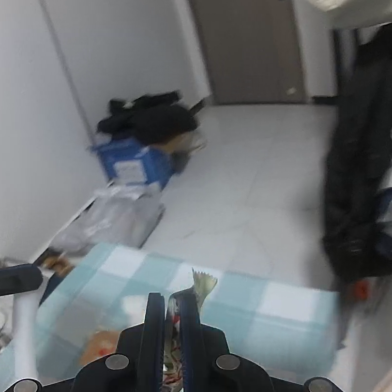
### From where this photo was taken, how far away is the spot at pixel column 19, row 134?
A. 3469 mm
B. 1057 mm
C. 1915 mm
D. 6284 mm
B

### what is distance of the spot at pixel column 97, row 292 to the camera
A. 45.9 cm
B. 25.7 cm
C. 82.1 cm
A

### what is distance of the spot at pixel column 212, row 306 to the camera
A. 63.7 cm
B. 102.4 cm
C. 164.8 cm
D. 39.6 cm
D

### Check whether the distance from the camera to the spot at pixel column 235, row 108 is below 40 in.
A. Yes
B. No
B

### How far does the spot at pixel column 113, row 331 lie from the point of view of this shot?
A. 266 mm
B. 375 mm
B

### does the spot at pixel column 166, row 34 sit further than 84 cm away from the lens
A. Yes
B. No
A

